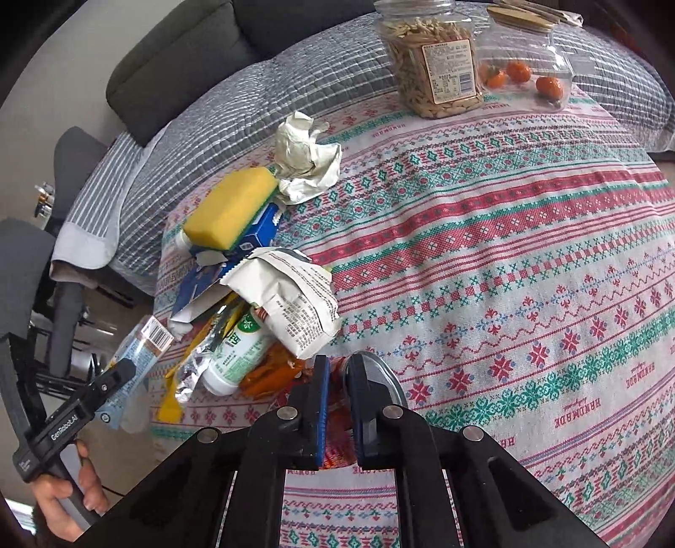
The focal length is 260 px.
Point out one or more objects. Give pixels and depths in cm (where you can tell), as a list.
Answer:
- dark chair (25,274)
- red snack wrapper (336,407): 11.1 cm

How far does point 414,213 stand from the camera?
20.0cm

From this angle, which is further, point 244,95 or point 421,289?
point 244,95

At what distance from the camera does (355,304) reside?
0.659 ft

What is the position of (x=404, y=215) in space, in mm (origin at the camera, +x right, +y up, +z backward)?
(55, 67, -206)

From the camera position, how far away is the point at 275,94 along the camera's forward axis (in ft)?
1.073

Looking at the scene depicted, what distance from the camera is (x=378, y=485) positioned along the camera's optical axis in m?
0.144

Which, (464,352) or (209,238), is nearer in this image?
(464,352)

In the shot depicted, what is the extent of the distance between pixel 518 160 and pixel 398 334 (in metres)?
0.198

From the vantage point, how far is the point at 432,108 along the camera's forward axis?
0.723ft

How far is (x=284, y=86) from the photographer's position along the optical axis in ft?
1.054

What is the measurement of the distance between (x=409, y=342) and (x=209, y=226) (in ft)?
0.594

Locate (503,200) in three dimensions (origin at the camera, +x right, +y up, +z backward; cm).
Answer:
(13.4, 7.9, -17.2)

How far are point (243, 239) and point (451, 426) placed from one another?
22.2cm

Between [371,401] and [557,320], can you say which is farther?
[557,320]

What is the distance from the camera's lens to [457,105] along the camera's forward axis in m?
0.212

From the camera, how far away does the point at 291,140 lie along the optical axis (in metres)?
0.209

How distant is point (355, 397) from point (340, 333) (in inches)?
4.28
